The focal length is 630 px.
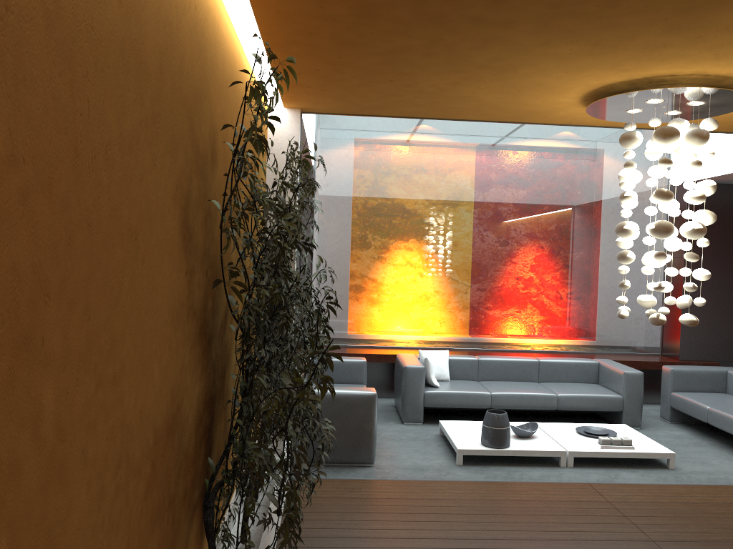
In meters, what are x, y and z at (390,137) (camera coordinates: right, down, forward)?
(0.33, -1.88, 8.71)

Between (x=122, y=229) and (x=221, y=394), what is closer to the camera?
(x=122, y=229)

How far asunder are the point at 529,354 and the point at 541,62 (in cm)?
565

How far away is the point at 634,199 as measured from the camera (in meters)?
4.17

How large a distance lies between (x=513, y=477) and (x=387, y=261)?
3941 millimetres

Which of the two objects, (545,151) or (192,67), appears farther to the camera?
(545,151)

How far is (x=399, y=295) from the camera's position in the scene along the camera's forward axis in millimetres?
8780

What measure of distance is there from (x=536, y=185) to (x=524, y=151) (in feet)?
1.66

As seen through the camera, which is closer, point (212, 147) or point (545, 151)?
point (212, 147)

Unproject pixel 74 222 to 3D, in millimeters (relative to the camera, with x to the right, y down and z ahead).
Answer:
(-612, -109, 1328)

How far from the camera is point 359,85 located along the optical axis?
427 centimetres

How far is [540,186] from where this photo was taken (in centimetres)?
884

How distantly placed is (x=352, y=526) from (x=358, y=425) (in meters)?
1.29

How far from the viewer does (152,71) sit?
1847mm

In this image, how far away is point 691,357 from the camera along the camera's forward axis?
8527mm

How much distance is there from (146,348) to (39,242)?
0.76m

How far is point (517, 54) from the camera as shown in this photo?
3.52 metres

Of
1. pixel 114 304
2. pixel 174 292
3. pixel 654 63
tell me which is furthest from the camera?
pixel 654 63

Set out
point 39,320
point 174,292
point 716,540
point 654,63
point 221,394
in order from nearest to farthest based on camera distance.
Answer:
point 39,320, point 174,292, point 221,394, point 654,63, point 716,540

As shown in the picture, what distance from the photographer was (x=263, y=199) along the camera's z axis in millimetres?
2726

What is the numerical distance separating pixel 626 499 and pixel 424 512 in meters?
1.68

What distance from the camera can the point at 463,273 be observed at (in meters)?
8.82

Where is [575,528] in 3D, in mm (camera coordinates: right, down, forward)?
(1449, 1767, 4408)
